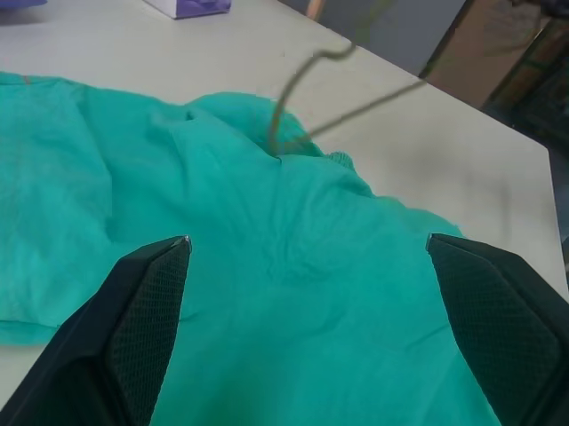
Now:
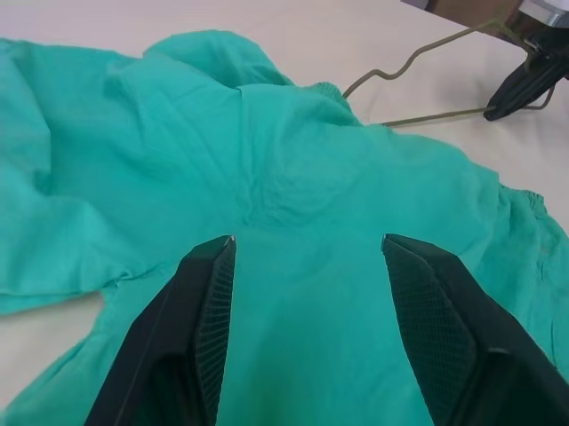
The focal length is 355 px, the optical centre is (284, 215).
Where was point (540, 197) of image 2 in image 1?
hidden
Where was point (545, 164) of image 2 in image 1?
[524, 240]
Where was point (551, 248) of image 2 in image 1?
hidden
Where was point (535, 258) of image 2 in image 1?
hidden
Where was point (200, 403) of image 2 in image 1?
on the gripper
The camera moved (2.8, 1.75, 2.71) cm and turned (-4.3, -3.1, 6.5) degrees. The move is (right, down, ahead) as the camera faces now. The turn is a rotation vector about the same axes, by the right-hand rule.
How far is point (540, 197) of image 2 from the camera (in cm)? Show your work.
Same point in image 1: hidden, so can't triangulate
Estimated depth ≈ 26.0 cm
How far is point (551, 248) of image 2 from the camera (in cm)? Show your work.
Same point in image 1: hidden, so can't triangulate
Estimated depth ≈ 22.8 cm
